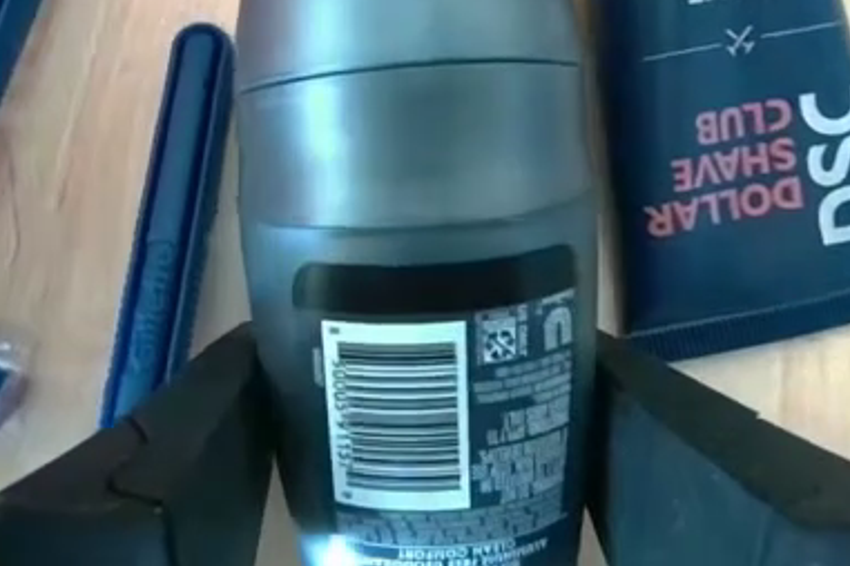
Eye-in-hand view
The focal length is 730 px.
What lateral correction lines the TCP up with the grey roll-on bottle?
left: 0.003 m
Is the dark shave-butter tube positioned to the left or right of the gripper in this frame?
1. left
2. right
2
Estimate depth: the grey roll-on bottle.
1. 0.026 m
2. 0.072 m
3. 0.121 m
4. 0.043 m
2
